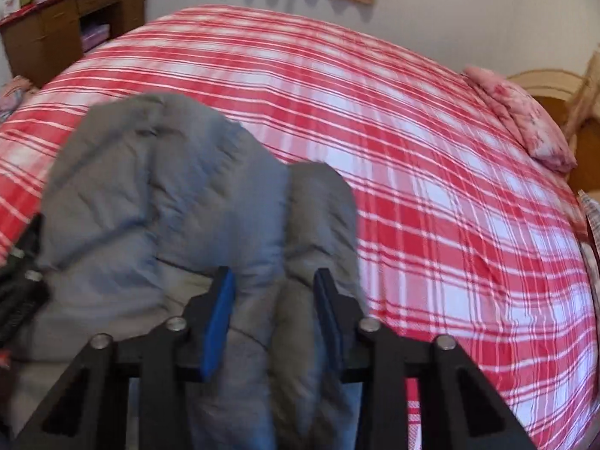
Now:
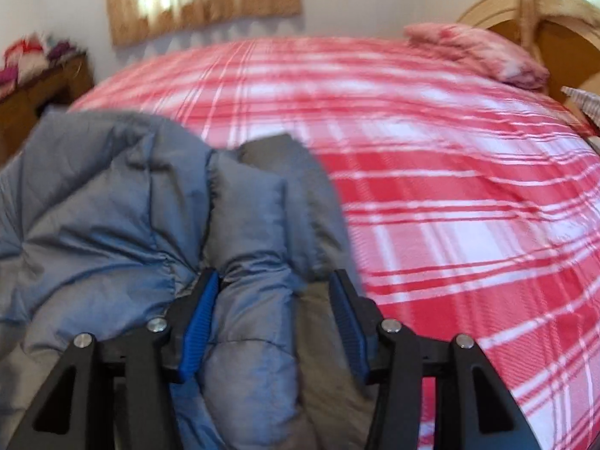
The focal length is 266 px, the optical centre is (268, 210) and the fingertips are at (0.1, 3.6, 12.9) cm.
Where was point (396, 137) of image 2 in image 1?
[433, 201]
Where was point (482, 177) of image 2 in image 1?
[478, 255]
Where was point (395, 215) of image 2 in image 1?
[412, 269]
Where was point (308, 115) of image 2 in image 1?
[371, 150]
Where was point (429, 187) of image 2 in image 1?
[440, 252]
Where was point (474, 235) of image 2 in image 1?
[455, 299]
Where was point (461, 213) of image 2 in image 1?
[453, 279]
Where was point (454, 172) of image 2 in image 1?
[461, 245]
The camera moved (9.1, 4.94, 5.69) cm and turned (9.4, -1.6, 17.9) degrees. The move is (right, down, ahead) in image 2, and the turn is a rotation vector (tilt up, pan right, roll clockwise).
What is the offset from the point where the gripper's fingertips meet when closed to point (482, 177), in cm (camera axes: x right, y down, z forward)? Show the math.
Same point in image 1: (478, 255)
Lens distortion: significant, but it mostly cancels in the depth
With the camera's turn undone = (478, 255) rotated by (-9.4, 1.6, -17.9) degrees = (506, 230)
Shift in y = 230 - 177 = 53 px
Pixels from centre = 230 - 210 = 20 px
Depth = (focal length × move down - pixels from centre × move ahead) / shift = (266 × 4.94 - 20 × 5.69) / 53 = (1314.04 - 113.8) / 53 = 1200.24 / 53 = 22.6 cm
Right of the camera ≈ 24.2 cm
Down from the camera ≈ -3.8 cm
From the fingertips = (right, down, depth) - fingertips = (24.2, -3.8, 22.6) - (0.1, 3.6, 12.9) = (24.1, -7.4, 9.7) cm
Between the fingers? no
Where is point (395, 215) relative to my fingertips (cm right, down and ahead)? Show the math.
Same point in image 1: (412, 269)
Lens distortion: too large to triangulate
Estimated depth ≈ 19.0 cm
Right of the camera ≈ 9.8 cm
Down from the camera ≈ 0.4 cm
From the fingertips = (right, down, depth) - fingertips = (9.8, 0.4, 19.0) - (0.1, 3.6, 12.9) = (9.7, -3.2, 6.1) cm
Between the fingers? no
